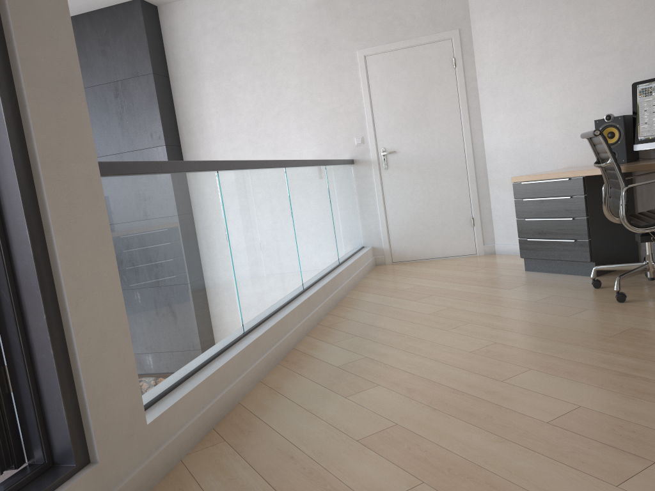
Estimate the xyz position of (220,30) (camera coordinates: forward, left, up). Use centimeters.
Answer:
(587, 111, 223)

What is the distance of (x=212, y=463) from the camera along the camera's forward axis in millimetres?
2002

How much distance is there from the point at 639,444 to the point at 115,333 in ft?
5.45

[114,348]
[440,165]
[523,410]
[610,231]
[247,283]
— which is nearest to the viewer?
[114,348]

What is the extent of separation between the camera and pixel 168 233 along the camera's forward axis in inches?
92.0

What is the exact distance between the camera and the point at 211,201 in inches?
107

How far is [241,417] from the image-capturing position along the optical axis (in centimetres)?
238

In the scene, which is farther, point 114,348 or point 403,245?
point 403,245

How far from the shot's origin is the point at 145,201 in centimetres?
221

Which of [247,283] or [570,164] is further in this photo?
[570,164]

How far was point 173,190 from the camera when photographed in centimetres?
241

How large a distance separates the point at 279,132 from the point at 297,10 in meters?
1.20

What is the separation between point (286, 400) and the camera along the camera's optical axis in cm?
249

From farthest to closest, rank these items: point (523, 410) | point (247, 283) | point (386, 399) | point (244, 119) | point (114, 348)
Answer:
point (244, 119) > point (247, 283) > point (386, 399) > point (523, 410) > point (114, 348)

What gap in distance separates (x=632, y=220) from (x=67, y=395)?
316cm

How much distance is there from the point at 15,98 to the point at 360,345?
2.12m

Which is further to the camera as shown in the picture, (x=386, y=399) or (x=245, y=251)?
(x=245, y=251)

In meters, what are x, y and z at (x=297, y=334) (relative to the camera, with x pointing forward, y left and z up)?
(3.37, 0.18, -0.53)

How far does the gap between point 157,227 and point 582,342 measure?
1999 millimetres

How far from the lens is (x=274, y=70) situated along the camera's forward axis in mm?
5775

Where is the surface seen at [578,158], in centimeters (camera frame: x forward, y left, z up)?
(451, -200, 69)

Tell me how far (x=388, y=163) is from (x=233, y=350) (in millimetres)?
3369

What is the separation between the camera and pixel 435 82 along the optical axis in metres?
5.38
